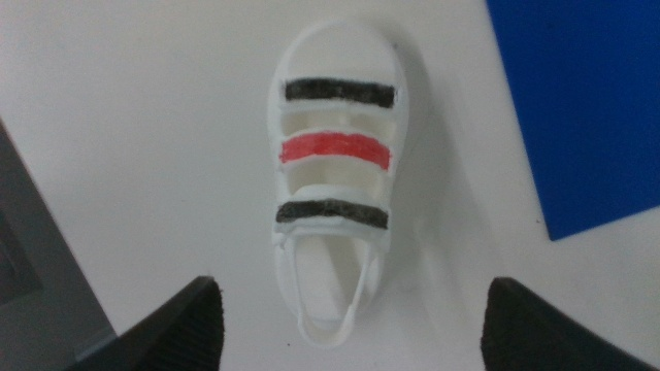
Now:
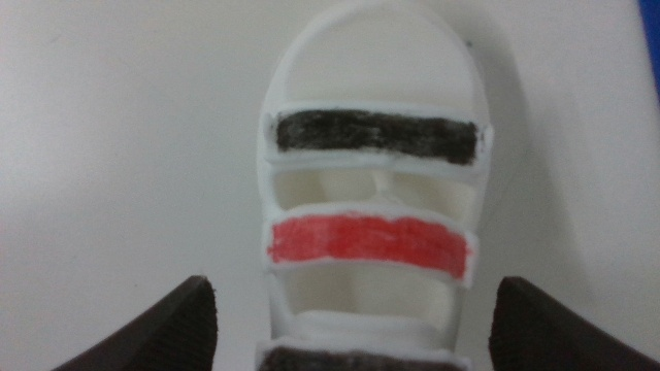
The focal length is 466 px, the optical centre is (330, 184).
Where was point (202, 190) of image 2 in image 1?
[231, 136]
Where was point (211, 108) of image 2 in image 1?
[238, 83]
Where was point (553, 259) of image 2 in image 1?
[449, 177]
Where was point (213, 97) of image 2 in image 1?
[240, 76]
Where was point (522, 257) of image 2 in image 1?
[431, 176]
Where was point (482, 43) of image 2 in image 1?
[403, 45]
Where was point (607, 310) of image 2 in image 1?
[484, 209]
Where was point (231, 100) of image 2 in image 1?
[251, 78]
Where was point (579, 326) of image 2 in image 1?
on the gripper
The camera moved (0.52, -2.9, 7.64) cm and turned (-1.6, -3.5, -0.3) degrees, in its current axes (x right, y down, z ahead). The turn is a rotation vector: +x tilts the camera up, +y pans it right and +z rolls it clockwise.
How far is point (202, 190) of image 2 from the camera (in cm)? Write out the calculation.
Same point in image 1: (231, 136)
Lens distortion: small
With the camera's turn undone = (231, 136) rotated by (1.6, 3.5, 0.3) degrees = (260, 123)
Disparity in y = 123 - 190 = -67 px
Pixels from centre = 123 - 184 = -61 px
Depth = (focal length · move down - pixels from centre · move ahead) / disparity = (466 · (-2.9) - (-61) · 7.64) / (-67) = (-1351.4 - (-466.04)) / (-67) = -885.36 / (-67) = 13.2 cm
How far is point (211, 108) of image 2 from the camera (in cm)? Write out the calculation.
Same point in image 1: (238, 83)
Lens distortion: small
With the camera's turn undone = (238, 83) rotated by (1.6, 3.5, 0.3) degrees = (267, 70)
Disparity in x = 267 - 211 = 56 px
Pixels from centre = 267 - 330 = -63 px
Depth = (focal length · move right - pixels from centre · move ahead) / disparity = (466 · 0.52 - (-63) · 7.64) / 56 = (242.32 - (-481.32)) / 56 = 723.64 / 56 = 12.9 cm
